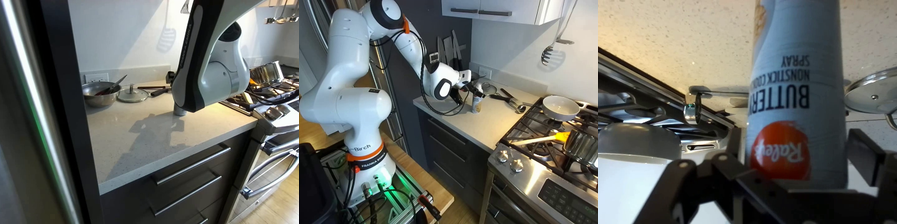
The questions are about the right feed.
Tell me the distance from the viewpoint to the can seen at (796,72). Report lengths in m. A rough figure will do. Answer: About 0.12 m.
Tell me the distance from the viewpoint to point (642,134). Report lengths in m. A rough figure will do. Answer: About 0.44 m.
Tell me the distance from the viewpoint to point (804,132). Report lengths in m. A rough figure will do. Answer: About 0.11 m.
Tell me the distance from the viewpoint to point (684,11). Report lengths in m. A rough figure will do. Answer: About 0.21 m.
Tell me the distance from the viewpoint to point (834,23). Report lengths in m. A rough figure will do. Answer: About 0.13 m.
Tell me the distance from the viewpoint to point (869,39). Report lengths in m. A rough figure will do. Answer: About 0.24 m.
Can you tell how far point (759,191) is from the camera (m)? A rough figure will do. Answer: About 0.09 m.
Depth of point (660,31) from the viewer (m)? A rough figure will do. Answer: About 0.24 m.
